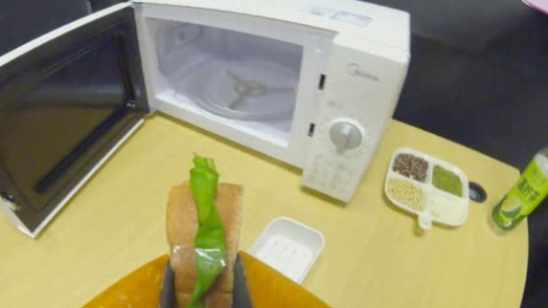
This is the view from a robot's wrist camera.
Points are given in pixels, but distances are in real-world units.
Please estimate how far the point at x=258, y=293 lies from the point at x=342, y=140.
roughly 11.2 inches

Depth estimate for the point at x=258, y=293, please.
roughly 4.3 inches

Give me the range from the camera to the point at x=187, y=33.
roughly 21.3 inches

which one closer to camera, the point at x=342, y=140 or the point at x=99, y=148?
the point at x=342, y=140

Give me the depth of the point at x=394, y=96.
roughly 12.3 inches

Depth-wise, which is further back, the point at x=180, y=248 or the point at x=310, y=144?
the point at x=310, y=144

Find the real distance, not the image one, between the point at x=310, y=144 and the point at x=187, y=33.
roughly 14.2 inches

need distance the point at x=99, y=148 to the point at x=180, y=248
roughly 15.1 inches

